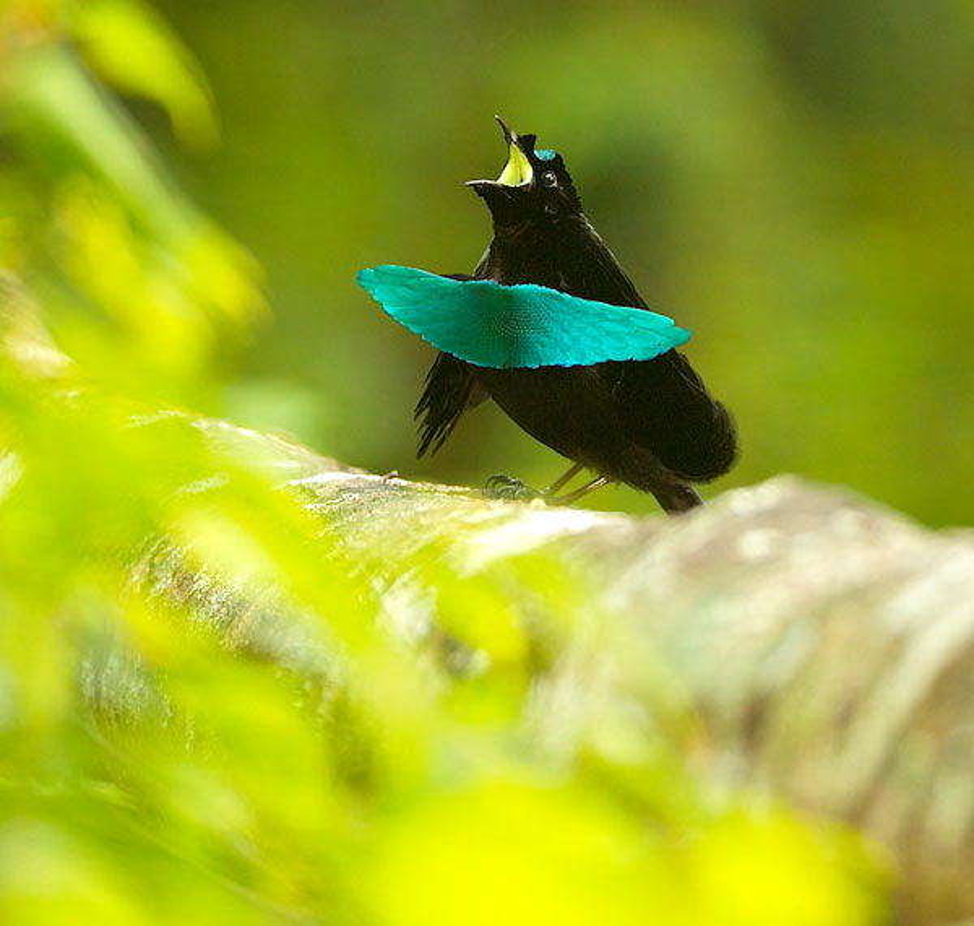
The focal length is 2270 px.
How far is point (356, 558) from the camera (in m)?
0.956
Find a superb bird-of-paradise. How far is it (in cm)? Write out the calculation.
Location: (560, 345)
Opposite edges: (469, 182), (700, 501)
Size in the image = sqrt((700 - 469)^2 + (501 - 182)^2) = 394 px
Physical size ≈ 21.0 cm
Distance = focal length * physical size / size in the image = 2270 * 21.0 / 394 = 121.0 cm
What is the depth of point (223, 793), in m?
0.688
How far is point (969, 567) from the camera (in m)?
0.817
